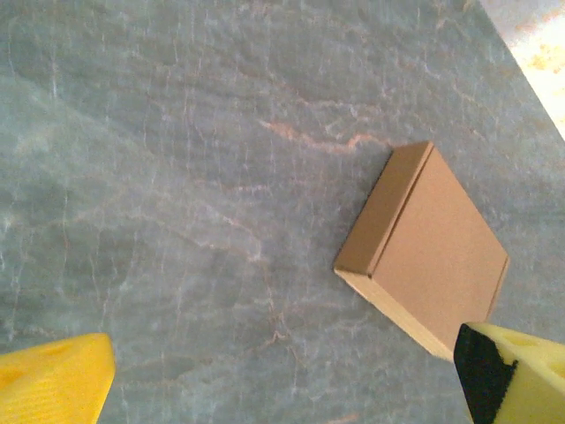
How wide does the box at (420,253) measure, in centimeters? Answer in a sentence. In reality, the box at (420,253) is 14.5 centimeters wide.
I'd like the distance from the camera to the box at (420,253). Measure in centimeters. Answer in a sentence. The camera is separated from the box at (420,253) by 30.9 centimeters.
